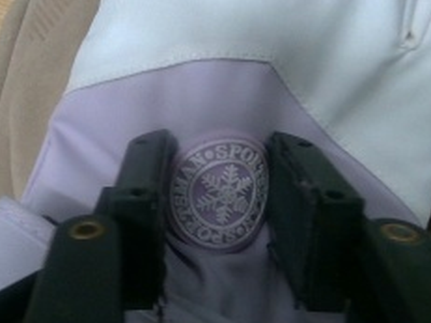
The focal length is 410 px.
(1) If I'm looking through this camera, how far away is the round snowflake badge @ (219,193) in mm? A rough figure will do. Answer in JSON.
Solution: {"answer_mm": 94}
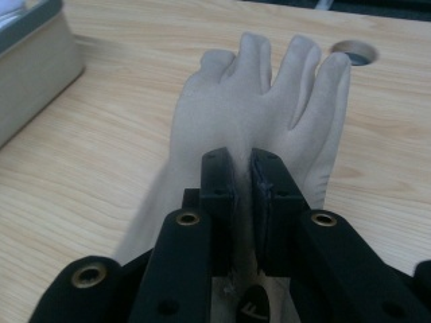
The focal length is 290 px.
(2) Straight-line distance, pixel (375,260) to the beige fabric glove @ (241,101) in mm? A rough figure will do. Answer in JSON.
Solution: {"answer_mm": 96}
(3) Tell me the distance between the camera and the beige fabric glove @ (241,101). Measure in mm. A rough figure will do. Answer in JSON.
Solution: {"answer_mm": 139}
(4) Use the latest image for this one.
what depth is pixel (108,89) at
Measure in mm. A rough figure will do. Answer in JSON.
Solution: {"answer_mm": 323}
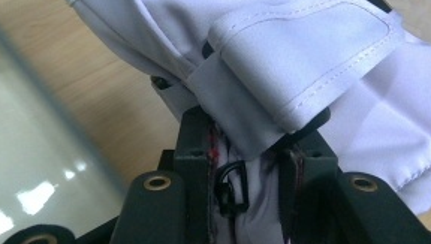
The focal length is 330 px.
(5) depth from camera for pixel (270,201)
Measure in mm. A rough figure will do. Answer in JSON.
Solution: {"answer_mm": 91}
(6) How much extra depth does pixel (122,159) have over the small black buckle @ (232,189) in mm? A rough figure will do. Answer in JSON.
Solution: {"answer_mm": 150}
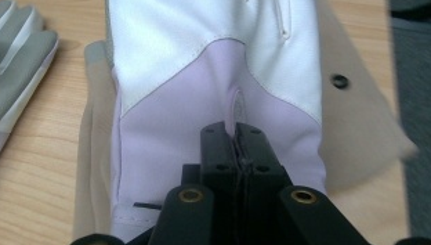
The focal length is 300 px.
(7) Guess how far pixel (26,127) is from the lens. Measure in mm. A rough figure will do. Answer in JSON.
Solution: {"answer_mm": 228}
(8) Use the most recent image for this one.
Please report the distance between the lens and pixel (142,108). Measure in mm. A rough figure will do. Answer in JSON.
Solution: {"answer_mm": 105}
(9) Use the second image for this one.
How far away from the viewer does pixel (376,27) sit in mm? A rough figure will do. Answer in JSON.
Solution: {"answer_mm": 355}
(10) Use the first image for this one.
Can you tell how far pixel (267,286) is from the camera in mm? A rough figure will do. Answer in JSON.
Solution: {"answer_mm": 93}
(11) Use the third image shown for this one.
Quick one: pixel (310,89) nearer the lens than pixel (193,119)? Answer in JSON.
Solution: {"answer": true}
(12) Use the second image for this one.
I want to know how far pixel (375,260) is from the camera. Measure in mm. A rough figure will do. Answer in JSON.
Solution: {"answer_mm": 57}
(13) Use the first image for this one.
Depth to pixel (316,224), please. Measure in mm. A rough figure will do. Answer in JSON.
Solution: {"answer_mm": 74}
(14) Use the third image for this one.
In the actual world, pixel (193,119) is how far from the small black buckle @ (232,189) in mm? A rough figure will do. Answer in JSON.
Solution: {"answer_mm": 23}
